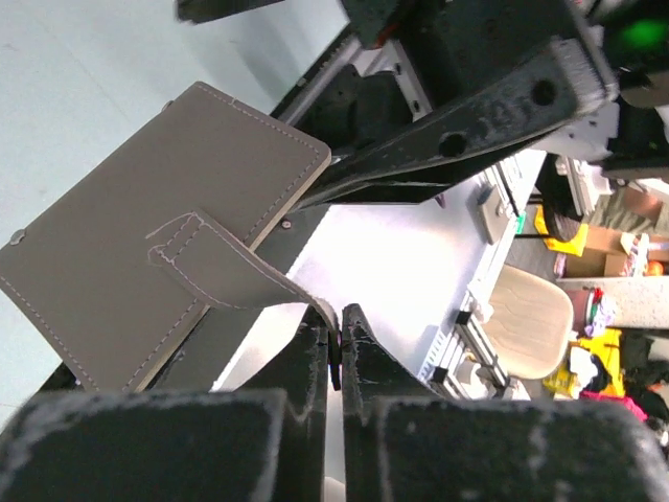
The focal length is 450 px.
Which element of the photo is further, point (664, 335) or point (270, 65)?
point (664, 335)

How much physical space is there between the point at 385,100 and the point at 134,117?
0.240 metres

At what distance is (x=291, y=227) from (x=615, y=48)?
1.100 ft

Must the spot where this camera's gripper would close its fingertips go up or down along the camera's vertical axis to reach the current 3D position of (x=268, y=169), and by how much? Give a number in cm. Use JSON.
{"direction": "up", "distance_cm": 4.6}

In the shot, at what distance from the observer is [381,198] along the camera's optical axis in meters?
0.206

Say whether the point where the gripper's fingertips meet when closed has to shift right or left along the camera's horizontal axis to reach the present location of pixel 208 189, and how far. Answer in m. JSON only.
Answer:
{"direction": "left", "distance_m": 0.043}

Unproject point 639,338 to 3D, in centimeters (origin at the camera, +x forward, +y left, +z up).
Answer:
(369.8, -256.1, -73.4)

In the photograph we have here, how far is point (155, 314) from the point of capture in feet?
0.437

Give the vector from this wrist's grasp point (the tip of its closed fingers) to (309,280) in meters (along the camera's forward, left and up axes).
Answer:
(0.419, 0.032, -0.018)

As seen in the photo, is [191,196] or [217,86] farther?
[217,86]

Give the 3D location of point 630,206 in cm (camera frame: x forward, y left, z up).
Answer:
(151.5, -101.9, 15.3)

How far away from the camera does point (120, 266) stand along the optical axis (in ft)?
0.467

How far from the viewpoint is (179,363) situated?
0.441m

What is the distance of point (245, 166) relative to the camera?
15.3cm

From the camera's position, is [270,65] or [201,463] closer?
[201,463]

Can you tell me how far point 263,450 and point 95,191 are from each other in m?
0.150

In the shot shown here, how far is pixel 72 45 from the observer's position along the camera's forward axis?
14.38 inches

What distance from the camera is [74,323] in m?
0.141

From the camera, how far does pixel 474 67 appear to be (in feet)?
0.549

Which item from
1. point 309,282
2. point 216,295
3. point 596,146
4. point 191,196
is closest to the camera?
point 216,295

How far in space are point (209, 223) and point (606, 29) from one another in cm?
23.2

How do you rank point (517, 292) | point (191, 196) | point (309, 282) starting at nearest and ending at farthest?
point (191, 196) → point (309, 282) → point (517, 292)

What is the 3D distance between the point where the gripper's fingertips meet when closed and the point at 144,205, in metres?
0.073

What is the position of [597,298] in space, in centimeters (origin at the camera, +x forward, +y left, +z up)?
(327.1, -194.6, -35.3)

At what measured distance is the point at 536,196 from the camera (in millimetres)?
1686

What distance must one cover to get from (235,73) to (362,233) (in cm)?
26.9

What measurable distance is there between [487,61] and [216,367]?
40.7 cm
